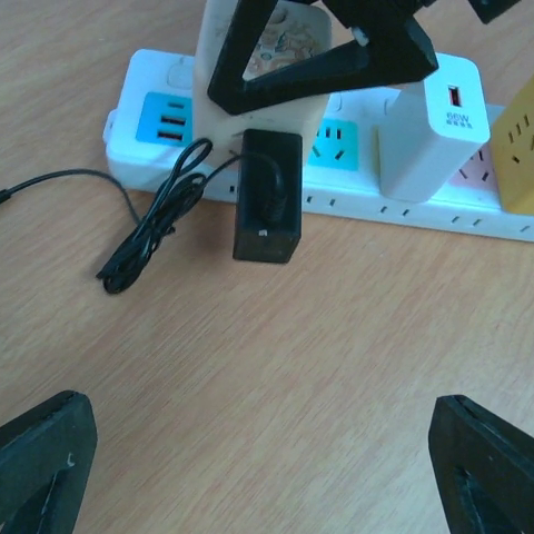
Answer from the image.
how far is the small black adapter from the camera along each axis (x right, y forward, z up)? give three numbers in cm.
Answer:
[0.2, 17.7, 1.0]
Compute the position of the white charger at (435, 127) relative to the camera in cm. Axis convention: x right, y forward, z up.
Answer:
[7.4, 18.3, 5.7]
